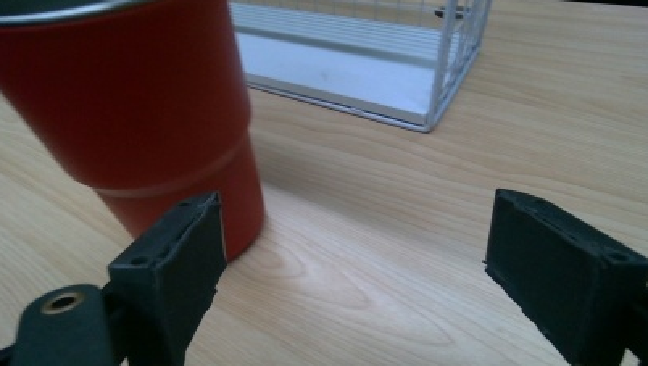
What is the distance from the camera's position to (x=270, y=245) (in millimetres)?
194

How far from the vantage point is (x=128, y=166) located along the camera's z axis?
4.94 inches

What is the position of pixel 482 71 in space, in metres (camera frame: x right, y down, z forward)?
(0.146, -0.102, 0.320)

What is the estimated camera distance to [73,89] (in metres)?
0.104

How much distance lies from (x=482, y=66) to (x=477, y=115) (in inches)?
3.30

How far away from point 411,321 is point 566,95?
0.794 feet

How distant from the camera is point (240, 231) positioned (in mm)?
181

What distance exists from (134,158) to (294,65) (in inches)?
8.92

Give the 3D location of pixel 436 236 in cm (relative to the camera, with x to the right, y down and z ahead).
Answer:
(6.2, 2.9, 19.3)

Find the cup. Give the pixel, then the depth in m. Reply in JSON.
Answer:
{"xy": [131, 112], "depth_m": 0.113}

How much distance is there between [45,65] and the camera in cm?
9.8

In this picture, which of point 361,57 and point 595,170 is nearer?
point 595,170

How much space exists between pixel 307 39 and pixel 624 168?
28.8 cm

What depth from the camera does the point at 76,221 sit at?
215 mm

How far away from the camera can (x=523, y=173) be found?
224 millimetres

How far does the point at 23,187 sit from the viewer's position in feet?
0.792

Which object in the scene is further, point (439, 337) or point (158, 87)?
point (439, 337)
